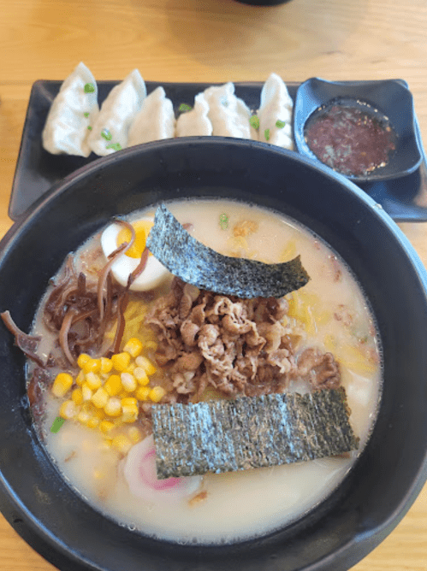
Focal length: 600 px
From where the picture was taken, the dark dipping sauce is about 17.3 inches away.
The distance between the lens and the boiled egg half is 14.8 inches.
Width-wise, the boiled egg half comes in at 1.8 inches.
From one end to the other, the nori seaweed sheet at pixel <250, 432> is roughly 4.1 inches.
